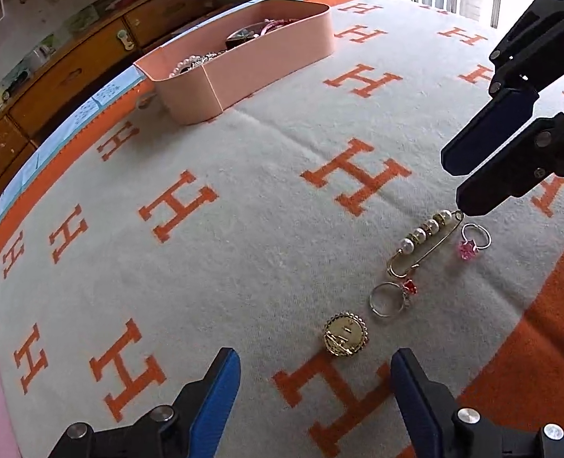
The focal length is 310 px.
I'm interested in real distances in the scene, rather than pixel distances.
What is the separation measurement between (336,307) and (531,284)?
0.101m

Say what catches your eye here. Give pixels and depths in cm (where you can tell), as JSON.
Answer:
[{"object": "cream blanket", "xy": [264, 219], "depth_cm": 17.1}, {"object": "tray", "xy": [264, 56], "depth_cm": 22.9}, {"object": "red-stoned ring", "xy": [390, 296]}, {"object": "gold brooch", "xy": [346, 333], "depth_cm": 12.5}, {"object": "gold pin", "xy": [422, 240], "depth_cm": 13.9}]

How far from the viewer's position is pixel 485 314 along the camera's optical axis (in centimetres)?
11.4

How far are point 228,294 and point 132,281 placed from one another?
0.070m

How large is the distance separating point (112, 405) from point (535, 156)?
23.1 cm

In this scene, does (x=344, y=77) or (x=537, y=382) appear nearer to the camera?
(x=537, y=382)

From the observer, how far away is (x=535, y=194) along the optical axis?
139mm

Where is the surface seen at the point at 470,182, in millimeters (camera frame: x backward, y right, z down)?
(-106, 74, -21)

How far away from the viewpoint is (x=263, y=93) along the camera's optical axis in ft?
0.804

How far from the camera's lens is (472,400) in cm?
9.6

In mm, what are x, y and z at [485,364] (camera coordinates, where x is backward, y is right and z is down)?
(-102, 88, 56)

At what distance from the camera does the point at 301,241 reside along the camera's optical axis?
157 mm

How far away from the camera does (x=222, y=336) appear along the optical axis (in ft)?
0.461

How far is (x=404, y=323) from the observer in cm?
12.3

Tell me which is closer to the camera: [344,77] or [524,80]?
[524,80]

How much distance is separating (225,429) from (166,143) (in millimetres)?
217

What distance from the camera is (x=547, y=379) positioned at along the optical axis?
3.45 inches

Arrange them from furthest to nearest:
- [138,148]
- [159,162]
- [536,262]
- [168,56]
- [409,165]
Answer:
1. [168,56]
2. [138,148]
3. [159,162]
4. [409,165]
5. [536,262]
